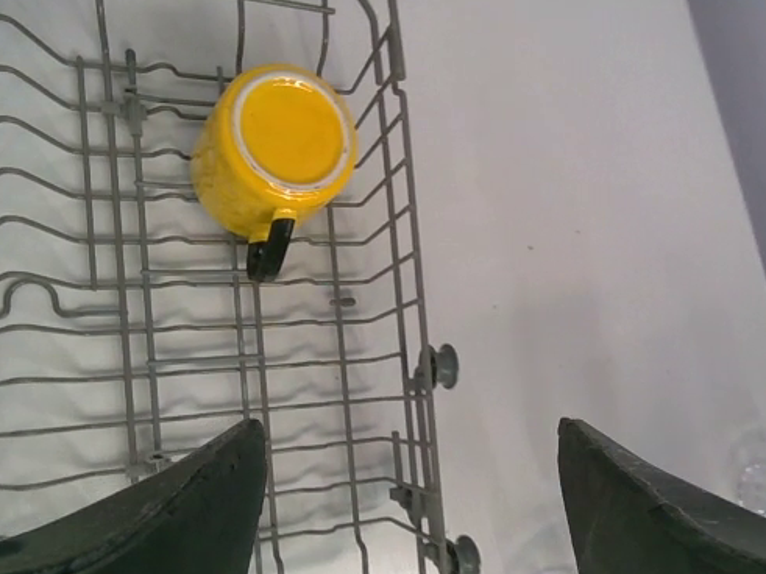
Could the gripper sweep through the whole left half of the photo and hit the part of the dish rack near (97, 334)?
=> yes
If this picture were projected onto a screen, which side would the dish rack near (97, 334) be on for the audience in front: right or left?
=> left
